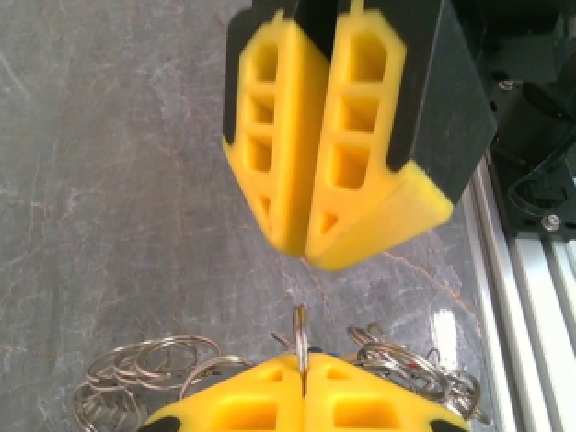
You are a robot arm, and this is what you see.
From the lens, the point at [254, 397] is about 7.1 cm away.
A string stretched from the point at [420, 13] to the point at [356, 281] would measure 24.1 cm.
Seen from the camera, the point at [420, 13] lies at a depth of 7.9 cm.
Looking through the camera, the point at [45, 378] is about 25.9 cm away.
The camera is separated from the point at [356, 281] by 30.1 cm.
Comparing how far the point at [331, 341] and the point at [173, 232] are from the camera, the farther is the point at [173, 232].
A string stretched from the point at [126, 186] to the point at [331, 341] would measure 21.9 cm.
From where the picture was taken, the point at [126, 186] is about 35.2 cm away.
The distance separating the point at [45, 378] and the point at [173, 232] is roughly 13.1 cm.
